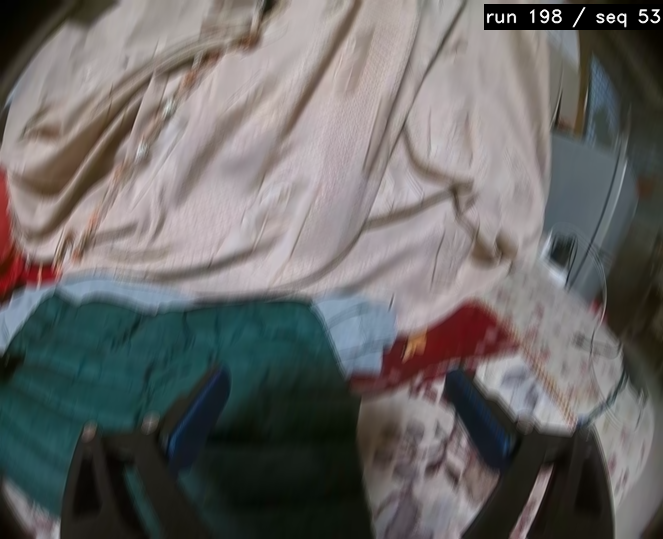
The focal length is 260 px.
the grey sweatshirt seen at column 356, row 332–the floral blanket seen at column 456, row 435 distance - 19.7 cm
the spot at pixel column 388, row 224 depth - 40.7 cm
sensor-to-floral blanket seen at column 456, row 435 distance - 26.6 cm
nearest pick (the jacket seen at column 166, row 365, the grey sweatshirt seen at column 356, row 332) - the jacket
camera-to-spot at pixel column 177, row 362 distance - 20.4 cm
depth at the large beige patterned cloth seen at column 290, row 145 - 37.0 cm
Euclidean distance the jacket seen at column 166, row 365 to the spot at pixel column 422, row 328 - 37.2 cm
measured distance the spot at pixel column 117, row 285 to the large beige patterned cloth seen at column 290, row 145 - 36.5 cm
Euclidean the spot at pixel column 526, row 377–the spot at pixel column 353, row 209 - 34.8 cm
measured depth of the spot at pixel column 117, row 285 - 30.2 cm
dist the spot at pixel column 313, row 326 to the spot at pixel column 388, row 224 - 22.4 cm
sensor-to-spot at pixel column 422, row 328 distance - 40.9 cm
